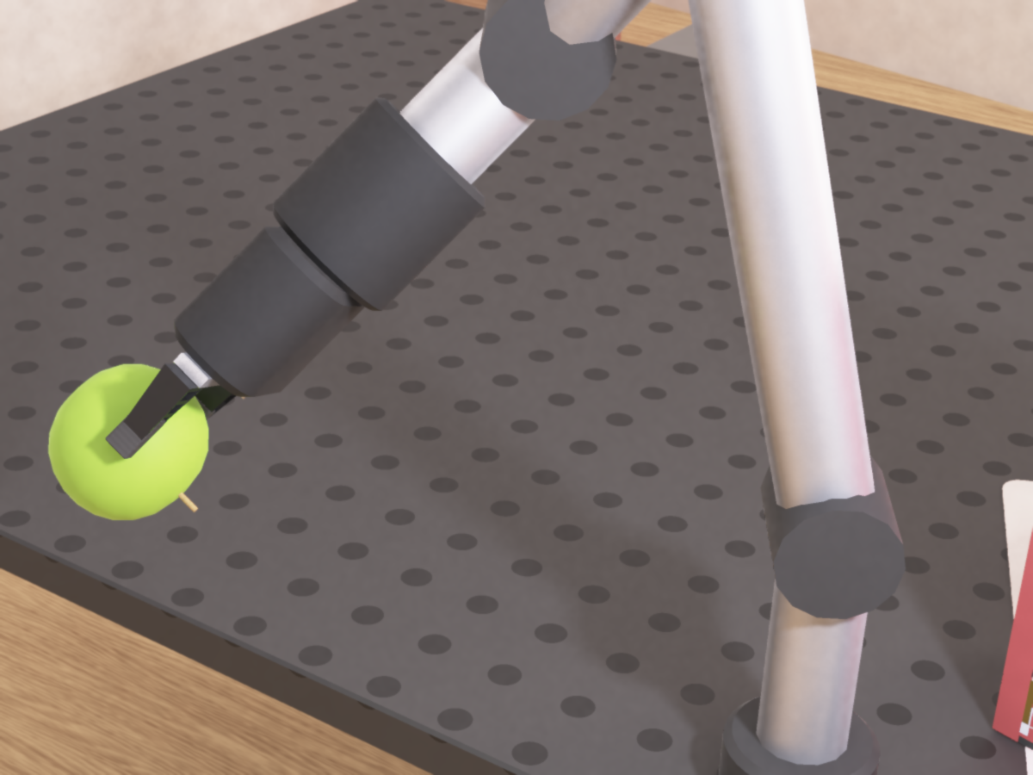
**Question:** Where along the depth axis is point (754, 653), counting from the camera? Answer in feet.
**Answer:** 3.3 feet

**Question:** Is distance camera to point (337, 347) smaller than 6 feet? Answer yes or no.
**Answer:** yes

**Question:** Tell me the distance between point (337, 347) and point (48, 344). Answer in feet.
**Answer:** 0.7 feet

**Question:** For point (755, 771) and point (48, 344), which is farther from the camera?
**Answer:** point (48, 344)

